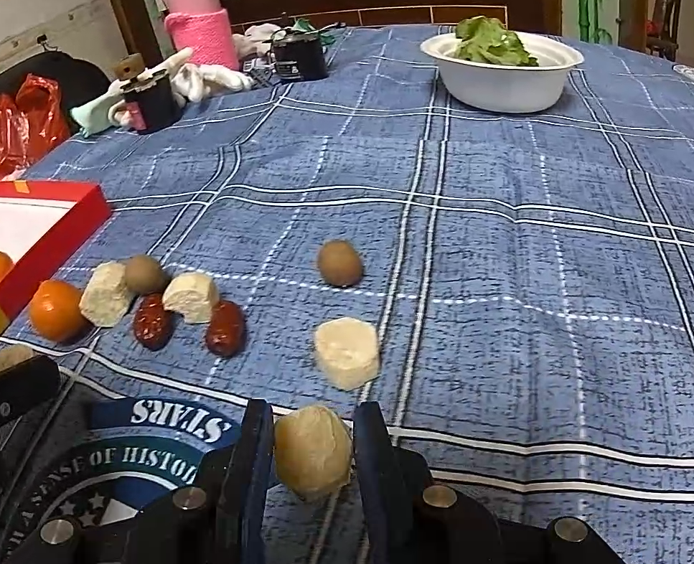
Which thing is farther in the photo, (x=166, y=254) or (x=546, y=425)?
(x=166, y=254)

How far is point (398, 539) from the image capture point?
0.066 meters

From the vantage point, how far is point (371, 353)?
172mm

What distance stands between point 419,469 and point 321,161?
26.1 centimetres

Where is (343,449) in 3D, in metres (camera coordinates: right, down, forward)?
(-0.001, 0.047, 0.118)

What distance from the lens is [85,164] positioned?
40.2cm

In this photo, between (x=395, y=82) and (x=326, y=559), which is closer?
(x=326, y=559)

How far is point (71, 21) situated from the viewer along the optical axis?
1308 millimetres

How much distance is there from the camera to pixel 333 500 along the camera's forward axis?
0.459ft

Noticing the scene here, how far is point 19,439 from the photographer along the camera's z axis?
6.31 inches

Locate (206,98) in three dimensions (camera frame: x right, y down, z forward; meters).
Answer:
(-0.159, -0.214, 0.462)

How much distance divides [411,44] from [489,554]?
578 millimetres

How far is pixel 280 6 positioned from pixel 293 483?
133.6 cm

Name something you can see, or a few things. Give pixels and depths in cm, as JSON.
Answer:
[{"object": "pale sugarcane chunk", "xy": [313, 450], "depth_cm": 11.6}]

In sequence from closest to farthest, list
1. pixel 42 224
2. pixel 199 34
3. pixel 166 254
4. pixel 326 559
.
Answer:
1. pixel 326 559
2. pixel 166 254
3. pixel 42 224
4. pixel 199 34

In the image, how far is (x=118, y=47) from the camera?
1542 millimetres

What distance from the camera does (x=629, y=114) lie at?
33.9cm

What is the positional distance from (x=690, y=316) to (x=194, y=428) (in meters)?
0.240
